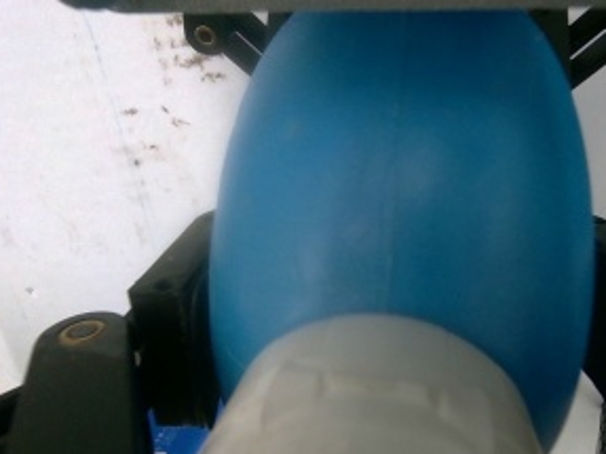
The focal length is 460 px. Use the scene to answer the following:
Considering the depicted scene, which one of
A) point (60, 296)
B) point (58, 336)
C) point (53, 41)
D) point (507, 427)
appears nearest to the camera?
point (507, 427)

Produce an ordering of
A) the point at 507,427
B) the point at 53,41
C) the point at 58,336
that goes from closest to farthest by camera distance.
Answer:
1. the point at 507,427
2. the point at 58,336
3. the point at 53,41

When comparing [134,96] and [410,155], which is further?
[134,96]

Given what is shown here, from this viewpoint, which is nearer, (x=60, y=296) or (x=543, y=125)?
(x=543, y=125)

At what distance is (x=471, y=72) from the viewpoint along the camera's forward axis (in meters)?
0.061

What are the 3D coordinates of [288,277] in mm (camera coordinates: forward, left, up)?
(64, 2, -7)

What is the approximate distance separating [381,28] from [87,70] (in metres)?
0.269

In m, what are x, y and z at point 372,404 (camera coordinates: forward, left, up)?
(0.049, -0.008, -0.019)

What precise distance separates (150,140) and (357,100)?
0.254 metres

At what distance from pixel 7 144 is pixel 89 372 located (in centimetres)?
31.3

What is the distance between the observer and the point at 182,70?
27.0 centimetres

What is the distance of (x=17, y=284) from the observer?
1.213ft

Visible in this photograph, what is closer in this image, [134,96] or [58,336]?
[58,336]

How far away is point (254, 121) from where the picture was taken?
0.071m

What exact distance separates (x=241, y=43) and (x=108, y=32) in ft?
0.640

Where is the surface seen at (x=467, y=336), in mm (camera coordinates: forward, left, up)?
(59, -22, -15)

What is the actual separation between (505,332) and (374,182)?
0.088ft

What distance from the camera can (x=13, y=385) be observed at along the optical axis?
1.379ft

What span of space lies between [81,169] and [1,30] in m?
0.090

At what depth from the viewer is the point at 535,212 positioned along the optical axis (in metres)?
0.060

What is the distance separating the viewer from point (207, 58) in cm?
26.3

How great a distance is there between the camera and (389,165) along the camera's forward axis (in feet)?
0.197

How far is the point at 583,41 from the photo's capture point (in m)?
0.098
